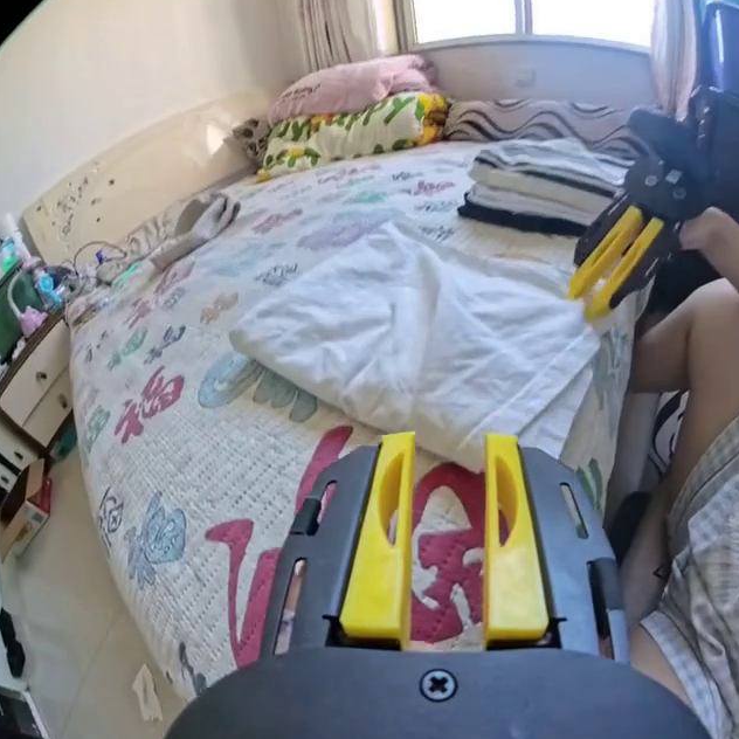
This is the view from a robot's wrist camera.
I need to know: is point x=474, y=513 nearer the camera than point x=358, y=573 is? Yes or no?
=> no
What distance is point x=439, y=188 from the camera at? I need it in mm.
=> 768 millimeters
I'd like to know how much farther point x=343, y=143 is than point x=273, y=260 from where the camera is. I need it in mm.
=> 881 millimeters
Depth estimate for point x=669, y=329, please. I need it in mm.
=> 418 millimeters
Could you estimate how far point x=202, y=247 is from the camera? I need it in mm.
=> 911 millimeters
